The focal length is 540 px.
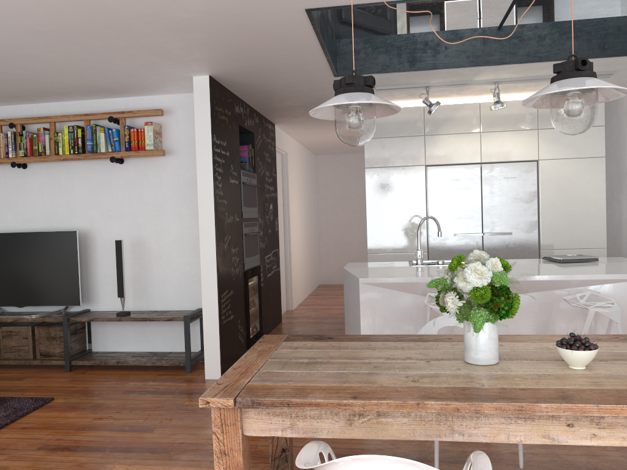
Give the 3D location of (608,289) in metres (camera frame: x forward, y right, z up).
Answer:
(3.69, 2.00, -0.37)

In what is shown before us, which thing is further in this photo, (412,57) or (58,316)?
(58,316)

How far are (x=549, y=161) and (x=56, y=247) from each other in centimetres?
489

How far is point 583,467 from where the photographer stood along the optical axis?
9.09 ft

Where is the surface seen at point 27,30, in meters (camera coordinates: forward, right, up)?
(3.27, -1.72, 1.23)

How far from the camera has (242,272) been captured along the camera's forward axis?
5.20 m

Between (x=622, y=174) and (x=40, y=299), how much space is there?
5.93m

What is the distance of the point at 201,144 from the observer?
446cm

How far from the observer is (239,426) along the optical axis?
1.84 m

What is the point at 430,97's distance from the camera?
5571mm

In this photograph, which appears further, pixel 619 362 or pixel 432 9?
pixel 432 9

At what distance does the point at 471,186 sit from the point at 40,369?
4.54 meters

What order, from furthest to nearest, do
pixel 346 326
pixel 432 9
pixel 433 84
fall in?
pixel 433 84 → pixel 346 326 → pixel 432 9

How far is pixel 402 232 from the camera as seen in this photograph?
5743 millimetres

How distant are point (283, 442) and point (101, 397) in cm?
213

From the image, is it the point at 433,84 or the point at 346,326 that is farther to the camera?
the point at 433,84

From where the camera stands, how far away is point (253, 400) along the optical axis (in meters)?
1.79

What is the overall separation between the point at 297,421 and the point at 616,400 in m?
1.00

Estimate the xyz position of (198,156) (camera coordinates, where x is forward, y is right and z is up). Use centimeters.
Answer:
(447, -95, 65)

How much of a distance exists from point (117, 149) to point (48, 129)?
0.76 meters

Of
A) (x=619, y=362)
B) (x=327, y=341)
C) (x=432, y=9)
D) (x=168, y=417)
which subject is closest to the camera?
(x=619, y=362)

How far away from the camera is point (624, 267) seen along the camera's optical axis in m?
3.88

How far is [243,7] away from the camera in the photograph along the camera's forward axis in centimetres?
302
